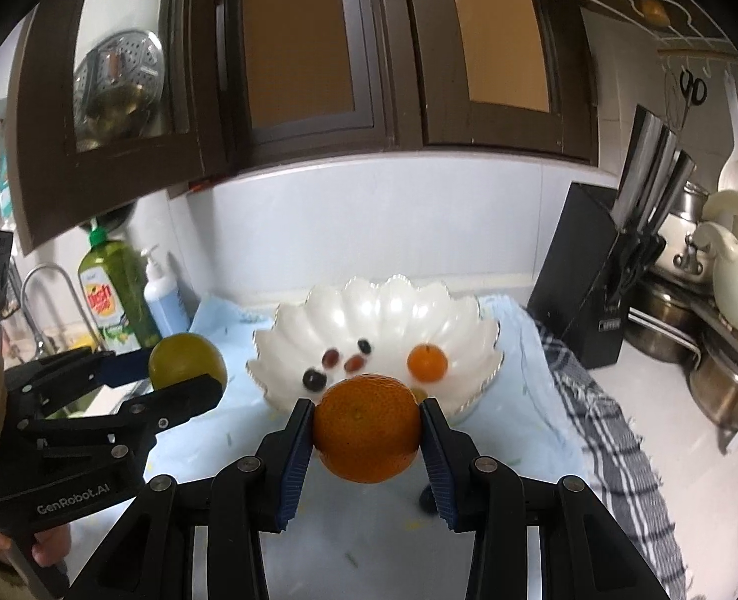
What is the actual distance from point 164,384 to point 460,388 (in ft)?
0.904

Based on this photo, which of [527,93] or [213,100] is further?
[527,93]

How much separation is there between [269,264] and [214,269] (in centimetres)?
10.0

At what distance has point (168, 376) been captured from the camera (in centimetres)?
12.9

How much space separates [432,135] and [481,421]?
41.9cm

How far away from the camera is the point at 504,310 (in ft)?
1.382

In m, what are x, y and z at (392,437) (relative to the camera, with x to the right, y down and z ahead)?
(0.008, 0.047, 0.098)

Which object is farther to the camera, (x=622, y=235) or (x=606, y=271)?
(x=606, y=271)

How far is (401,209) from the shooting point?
1.424ft

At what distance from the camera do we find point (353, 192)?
1.379ft

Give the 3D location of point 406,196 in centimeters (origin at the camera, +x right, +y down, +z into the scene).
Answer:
(5.4, -14.9, 42.4)

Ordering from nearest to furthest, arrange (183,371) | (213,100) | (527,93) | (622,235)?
(183,371) < (622,235) < (213,100) < (527,93)

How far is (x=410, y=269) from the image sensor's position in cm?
48.0

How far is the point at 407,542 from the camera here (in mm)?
186

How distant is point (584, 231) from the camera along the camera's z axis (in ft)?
0.969

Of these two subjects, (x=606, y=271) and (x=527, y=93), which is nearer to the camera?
(x=606, y=271)

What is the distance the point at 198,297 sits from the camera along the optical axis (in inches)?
19.31

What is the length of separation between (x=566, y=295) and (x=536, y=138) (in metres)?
0.294

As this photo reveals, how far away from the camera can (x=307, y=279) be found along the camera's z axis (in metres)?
0.482

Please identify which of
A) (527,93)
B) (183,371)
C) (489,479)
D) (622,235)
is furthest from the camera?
(527,93)

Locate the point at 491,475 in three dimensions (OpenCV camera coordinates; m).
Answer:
(0.033, 0.046, 0.068)

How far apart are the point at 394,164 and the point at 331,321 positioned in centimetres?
24.4

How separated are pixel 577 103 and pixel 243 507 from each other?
0.687 m
